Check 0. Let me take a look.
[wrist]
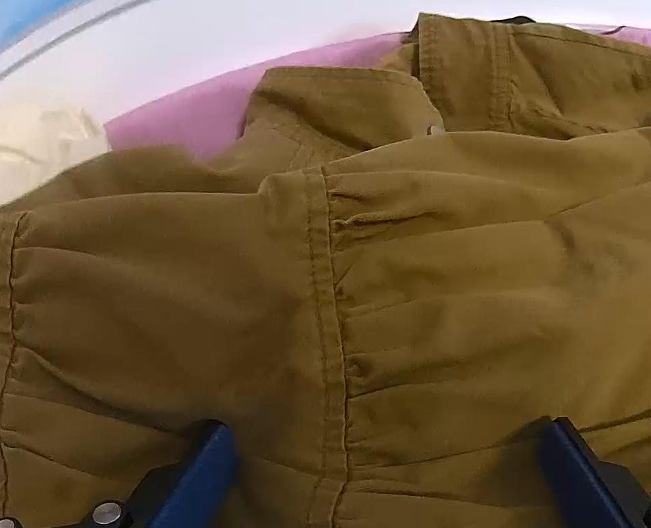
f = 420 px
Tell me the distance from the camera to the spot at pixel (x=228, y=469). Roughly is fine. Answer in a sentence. The depth of the spot at pixel (x=228, y=469) is 10cm.
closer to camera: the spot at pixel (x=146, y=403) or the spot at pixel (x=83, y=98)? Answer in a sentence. Of the spot at pixel (x=146, y=403) and the spot at pixel (x=83, y=98), the one in front from the camera's view is the spot at pixel (x=146, y=403).
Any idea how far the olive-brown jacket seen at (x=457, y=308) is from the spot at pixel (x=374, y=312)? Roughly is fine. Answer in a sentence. The actual distance between the olive-brown jacket seen at (x=457, y=308) and the spot at pixel (x=374, y=312) is close to 2cm.
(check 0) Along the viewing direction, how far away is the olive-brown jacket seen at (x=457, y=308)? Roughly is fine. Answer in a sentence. Relative to the camera, the olive-brown jacket seen at (x=457, y=308) sits at a depth of 10cm.
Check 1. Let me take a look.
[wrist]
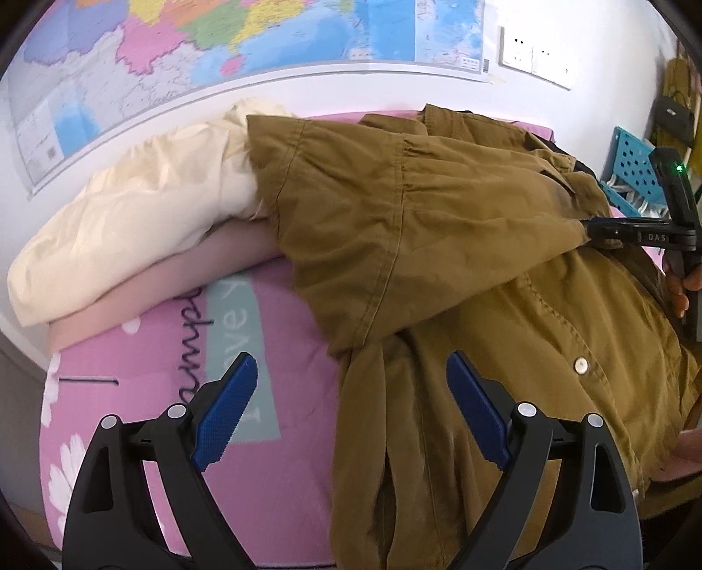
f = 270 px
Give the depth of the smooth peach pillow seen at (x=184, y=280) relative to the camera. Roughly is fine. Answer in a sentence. The smooth peach pillow seen at (x=184, y=280) appears at a camera distance of 20cm.
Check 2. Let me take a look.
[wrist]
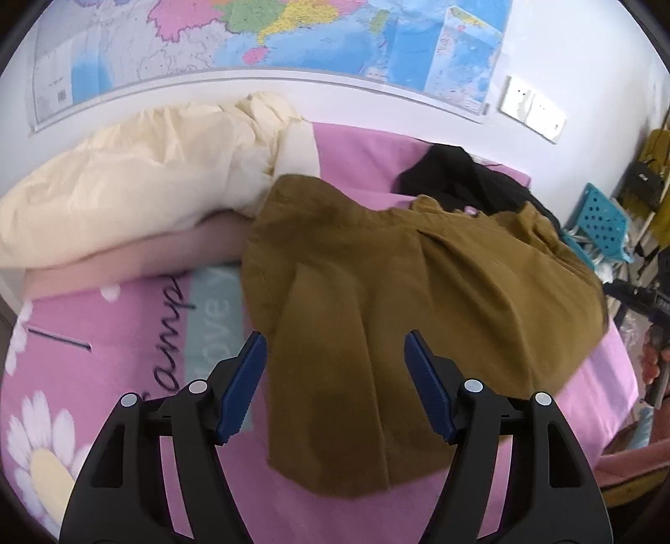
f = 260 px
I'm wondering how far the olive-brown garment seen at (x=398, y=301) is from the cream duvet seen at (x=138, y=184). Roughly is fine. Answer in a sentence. The cream duvet seen at (x=138, y=184) and the olive-brown garment seen at (x=398, y=301) are 22cm apart.
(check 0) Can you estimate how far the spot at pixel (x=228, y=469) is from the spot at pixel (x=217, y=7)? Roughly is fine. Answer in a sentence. The spot at pixel (x=217, y=7) and the spot at pixel (x=228, y=469) are 25cm apart.
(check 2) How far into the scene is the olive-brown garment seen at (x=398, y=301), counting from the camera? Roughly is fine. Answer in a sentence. The camera sees the olive-brown garment seen at (x=398, y=301) at a depth of 18cm.
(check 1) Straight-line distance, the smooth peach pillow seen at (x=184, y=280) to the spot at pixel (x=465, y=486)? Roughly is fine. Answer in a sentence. The smooth peach pillow seen at (x=184, y=280) and the spot at pixel (x=465, y=486) are 25cm apart.
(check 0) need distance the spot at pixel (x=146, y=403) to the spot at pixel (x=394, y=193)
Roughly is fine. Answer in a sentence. distance from the spot at pixel (x=146, y=403) to the spot at pixel (x=394, y=193) is roughly 9cm
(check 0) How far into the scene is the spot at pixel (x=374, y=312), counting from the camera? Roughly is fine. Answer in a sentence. The z-distance from the camera to the spot at pixel (x=374, y=312) is 10cm.
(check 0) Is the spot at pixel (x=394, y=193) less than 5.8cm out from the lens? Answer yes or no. no
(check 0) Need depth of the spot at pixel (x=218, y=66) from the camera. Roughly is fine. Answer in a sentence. The depth of the spot at pixel (x=218, y=66) is 25cm.
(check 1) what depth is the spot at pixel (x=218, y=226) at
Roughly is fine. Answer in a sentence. The estimated depth of the spot at pixel (x=218, y=226) from the camera is 20cm.
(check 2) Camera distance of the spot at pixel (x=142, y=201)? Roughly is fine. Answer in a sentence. In camera coordinates, the spot at pixel (x=142, y=201) has a depth of 16cm.
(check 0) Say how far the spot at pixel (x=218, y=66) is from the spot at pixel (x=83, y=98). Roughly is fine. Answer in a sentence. The straight-line distance between the spot at pixel (x=218, y=66) and the spot at pixel (x=83, y=98) is 9cm.
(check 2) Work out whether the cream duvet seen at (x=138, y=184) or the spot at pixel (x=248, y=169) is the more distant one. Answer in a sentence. Of the cream duvet seen at (x=138, y=184) and the spot at pixel (x=248, y=169), the one with the larger depth is the spot at pixel (x=248, y=169).
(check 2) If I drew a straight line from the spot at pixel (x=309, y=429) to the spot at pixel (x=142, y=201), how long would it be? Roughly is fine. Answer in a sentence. The distance of the spot at pixel (x=309, y=429) from the spot at pixel (x=142, y=201) is about 20cm.
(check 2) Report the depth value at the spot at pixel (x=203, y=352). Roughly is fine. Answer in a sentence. The photo places the spot at pixel (x=203, y=352) at a depth of 17cm.
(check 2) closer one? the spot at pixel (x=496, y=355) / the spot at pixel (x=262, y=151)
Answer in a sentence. Of the spot at pixel (x=496, y=355) and the spot at pixel (x=262, y=151), the lower depth value goes to the spot at pixel (x=496, y=355).
